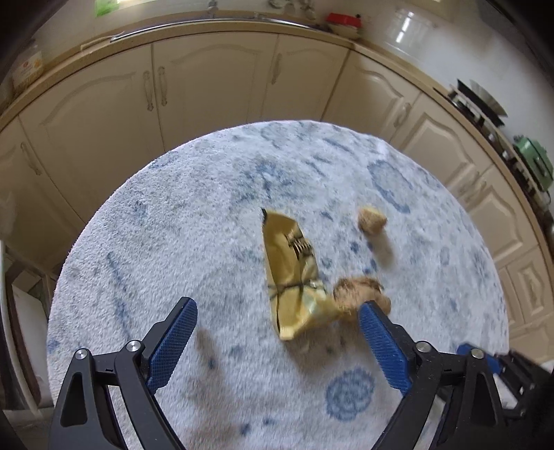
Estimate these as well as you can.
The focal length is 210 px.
In this image, the depth of pixel (206,190) is roughly 6.3 inches.
In this image, the depth of pixel (403,94) is roughly 23.8 inches.
For pixel (448,280) versus pixel (230,373), the deeper object is pixel (448,280).
Looking through the camera, pixel (197,70) is about 17.5 inches away.
Pixel (215,412) has a depth from the camera of 3.7 inches.
The z-distance from the camera to pixel (429,275) is 7.4 inches.
